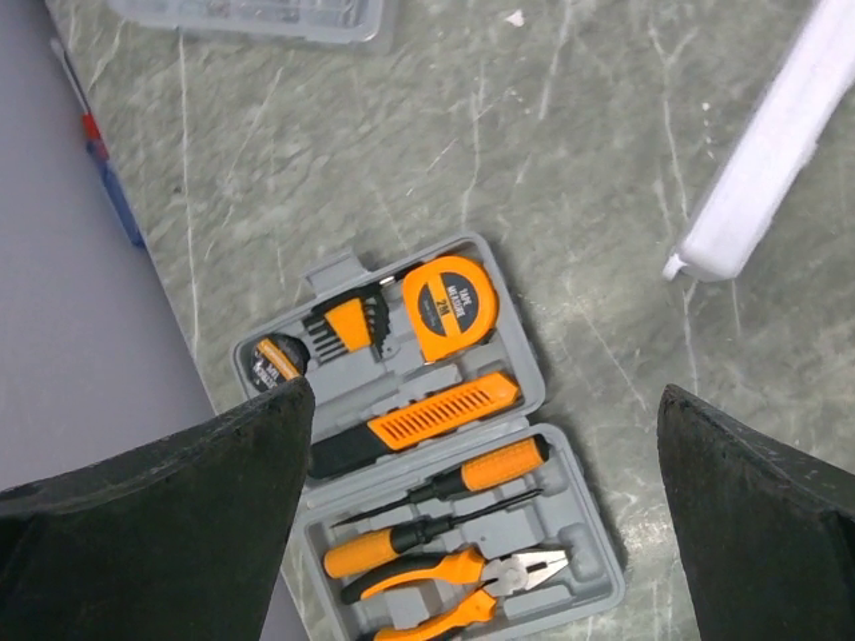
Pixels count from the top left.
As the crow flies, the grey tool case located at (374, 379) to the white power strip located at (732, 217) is 9.7 in.
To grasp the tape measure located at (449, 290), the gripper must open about 2.2 in.
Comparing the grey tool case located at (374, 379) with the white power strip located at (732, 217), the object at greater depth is the grey tool case.
